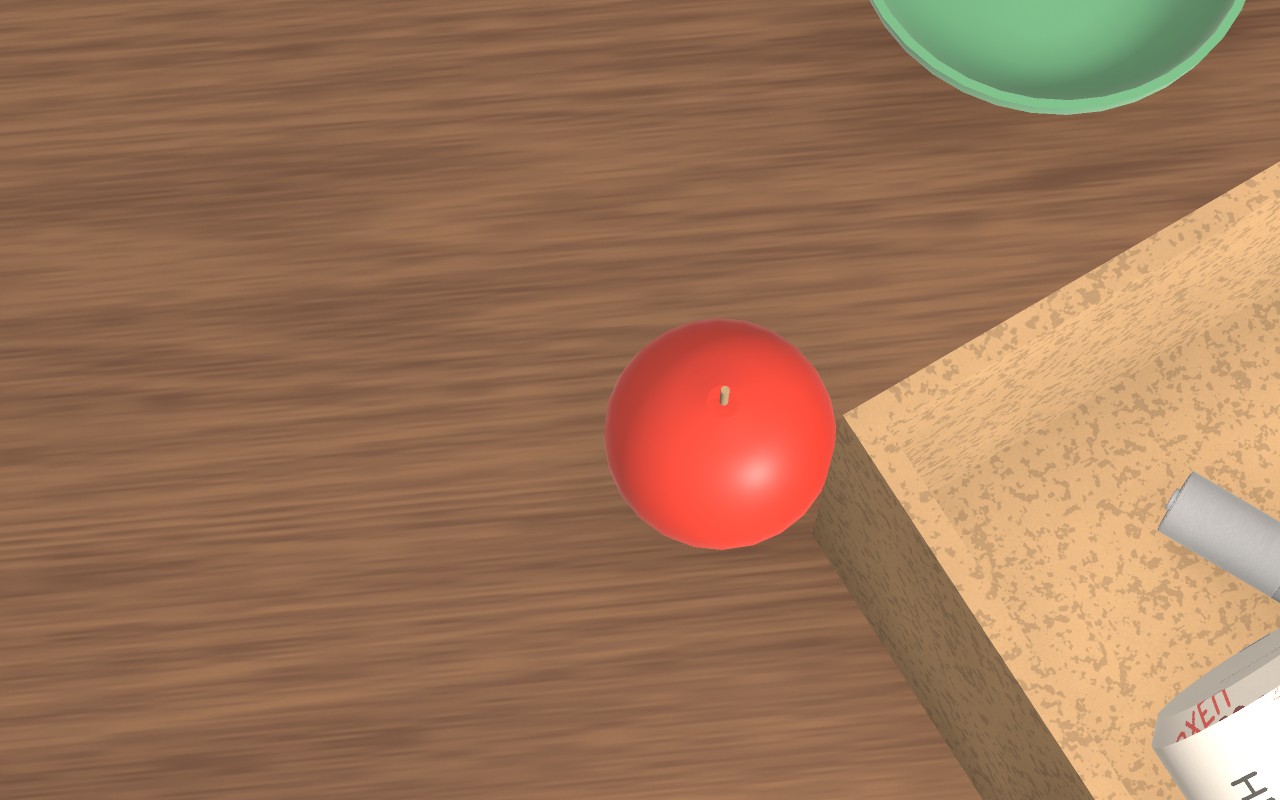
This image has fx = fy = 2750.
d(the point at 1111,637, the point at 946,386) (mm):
138
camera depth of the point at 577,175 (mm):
876
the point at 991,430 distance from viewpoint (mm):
808
